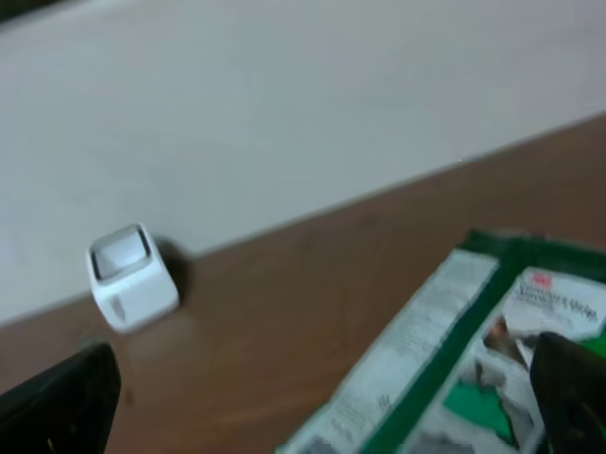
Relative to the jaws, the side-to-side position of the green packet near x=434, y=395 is 7.4 cm right.
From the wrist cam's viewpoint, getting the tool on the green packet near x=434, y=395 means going down.
